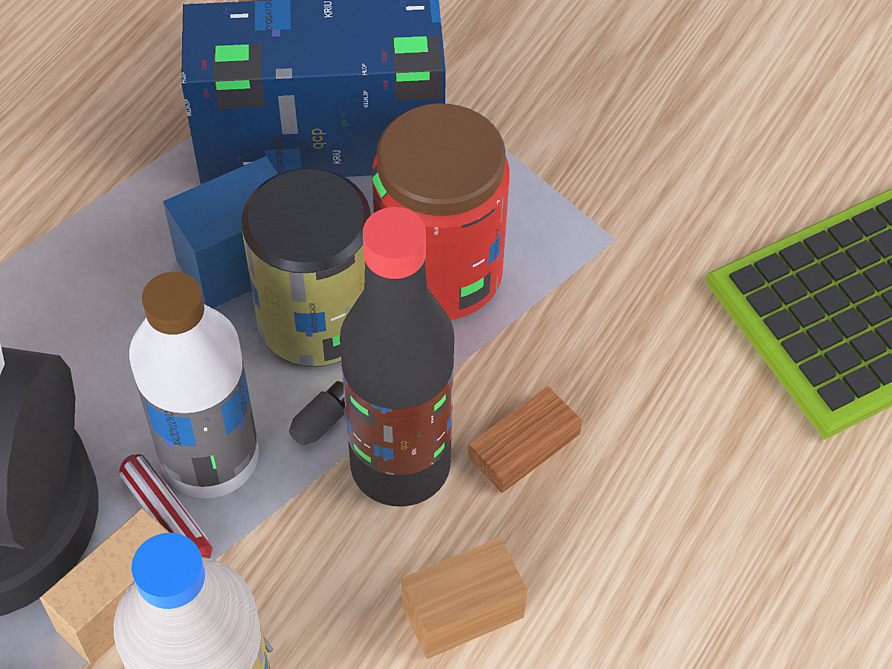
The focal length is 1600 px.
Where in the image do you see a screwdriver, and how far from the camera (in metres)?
[163, 504], 0.917 metres

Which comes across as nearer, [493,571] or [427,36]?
[493,571]

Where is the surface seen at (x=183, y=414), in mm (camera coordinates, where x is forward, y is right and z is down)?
(855, -140, 43)

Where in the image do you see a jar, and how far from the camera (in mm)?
(450, 197), 904 mm

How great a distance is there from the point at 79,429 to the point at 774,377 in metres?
0.424

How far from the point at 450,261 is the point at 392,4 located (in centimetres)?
18.2

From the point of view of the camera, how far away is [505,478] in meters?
0.930

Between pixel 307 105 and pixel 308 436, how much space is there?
211mm

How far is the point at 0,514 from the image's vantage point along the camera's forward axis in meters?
0.806

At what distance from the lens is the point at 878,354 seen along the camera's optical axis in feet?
3.215

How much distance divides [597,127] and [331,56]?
20.4 centimetres

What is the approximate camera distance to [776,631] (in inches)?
35.40

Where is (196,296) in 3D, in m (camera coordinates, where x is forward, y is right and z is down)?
(0.811, -0.126, -0.019)

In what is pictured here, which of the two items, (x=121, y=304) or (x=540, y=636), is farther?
(x=121, y=304)

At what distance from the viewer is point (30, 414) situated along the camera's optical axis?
2.685ft

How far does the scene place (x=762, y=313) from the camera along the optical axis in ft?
3.258

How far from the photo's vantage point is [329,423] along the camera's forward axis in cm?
95.2

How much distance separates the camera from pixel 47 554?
0.882 meters

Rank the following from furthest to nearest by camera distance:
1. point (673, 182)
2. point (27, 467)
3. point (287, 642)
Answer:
point (673, 182)
point (287, 642)
point (27, 467)
